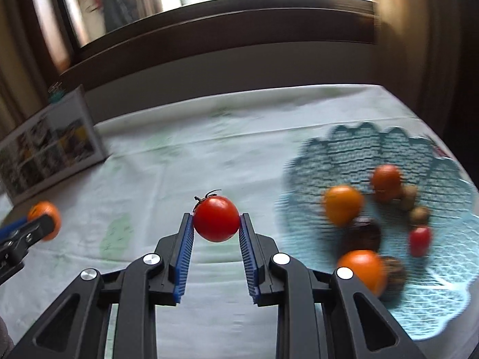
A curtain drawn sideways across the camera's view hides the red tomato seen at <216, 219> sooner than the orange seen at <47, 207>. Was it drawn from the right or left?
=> right
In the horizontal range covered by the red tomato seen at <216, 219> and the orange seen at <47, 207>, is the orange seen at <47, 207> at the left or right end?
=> left
